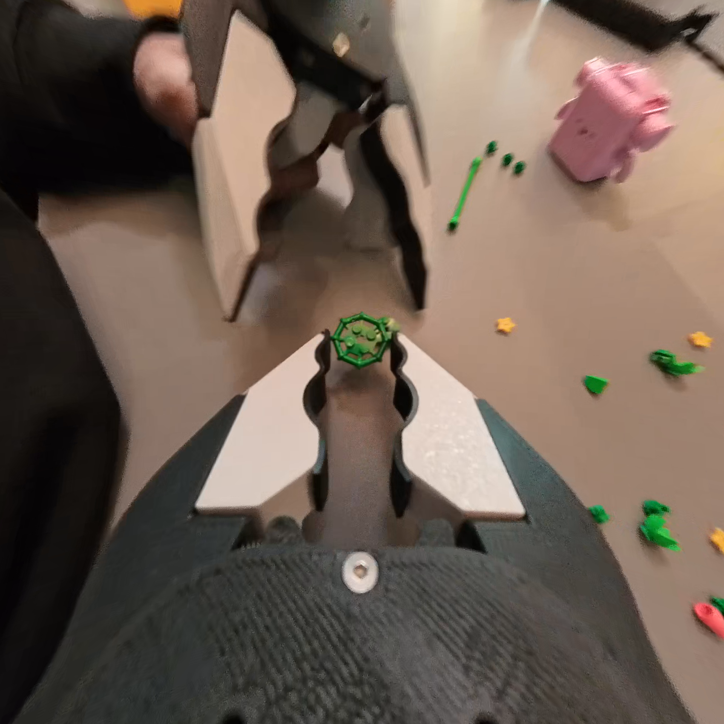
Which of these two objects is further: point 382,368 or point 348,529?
point 382,368

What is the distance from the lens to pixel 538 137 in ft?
0.806

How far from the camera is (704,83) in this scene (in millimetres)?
274

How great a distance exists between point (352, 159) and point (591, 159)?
17.4 centimetres

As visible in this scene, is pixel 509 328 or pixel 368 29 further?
pixel 509 328

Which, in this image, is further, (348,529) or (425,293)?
(425,293)

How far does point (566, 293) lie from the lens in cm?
19.4

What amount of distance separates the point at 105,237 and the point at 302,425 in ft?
0.722

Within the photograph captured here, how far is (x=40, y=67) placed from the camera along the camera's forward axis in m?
0.177

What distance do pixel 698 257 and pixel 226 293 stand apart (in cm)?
29.6

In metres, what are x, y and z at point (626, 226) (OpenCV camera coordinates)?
(0.187, -0.095, 0.214)

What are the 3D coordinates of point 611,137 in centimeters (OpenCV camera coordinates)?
(16.3, -14.7, 19.9)

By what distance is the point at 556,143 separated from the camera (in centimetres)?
23.1

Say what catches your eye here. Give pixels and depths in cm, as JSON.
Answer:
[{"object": "grey table", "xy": [548, 274], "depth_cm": 19.9}, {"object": "green stem rod", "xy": [464, 194], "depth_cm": 21.7}]

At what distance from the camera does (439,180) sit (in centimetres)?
22.7

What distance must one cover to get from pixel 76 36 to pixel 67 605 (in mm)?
296

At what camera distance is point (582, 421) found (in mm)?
165

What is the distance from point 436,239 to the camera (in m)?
0.208
